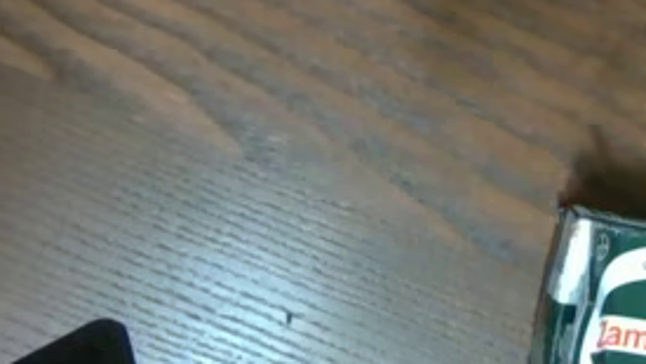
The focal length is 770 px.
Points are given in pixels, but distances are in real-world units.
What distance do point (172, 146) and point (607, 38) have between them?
0.14 meters

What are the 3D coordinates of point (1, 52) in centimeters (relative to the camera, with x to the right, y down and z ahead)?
(-9.3, -4.0, 25.1)

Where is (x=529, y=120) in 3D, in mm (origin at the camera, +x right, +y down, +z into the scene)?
(64, -19, 230)

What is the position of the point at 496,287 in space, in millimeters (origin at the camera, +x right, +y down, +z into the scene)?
(55, 33, 240)

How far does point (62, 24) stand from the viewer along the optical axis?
0.811 ft

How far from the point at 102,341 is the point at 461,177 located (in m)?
0.15

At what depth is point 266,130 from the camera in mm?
243

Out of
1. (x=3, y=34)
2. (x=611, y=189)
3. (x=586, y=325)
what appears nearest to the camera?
(x=586, y=325)

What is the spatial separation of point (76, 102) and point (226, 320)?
80 millimetres

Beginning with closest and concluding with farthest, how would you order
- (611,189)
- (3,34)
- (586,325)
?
1. (586,325)
2. (611,189)
3. (3,34)

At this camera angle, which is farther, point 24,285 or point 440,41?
point 24,285

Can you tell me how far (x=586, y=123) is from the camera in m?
0.23

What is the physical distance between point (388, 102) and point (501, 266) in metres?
0.06

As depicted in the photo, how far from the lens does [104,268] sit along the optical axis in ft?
0.84

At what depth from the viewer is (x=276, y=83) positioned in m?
0.24

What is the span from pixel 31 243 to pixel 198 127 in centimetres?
6.1

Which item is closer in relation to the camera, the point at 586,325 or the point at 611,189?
the point at 586,325

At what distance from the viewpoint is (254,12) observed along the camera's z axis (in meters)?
0.24

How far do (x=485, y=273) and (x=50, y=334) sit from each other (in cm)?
13.4

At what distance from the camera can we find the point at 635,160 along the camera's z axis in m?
0.23

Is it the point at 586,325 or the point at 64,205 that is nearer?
the point at 586,325

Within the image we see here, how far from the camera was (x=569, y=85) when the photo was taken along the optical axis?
0.744ft

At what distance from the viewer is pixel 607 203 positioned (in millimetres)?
231
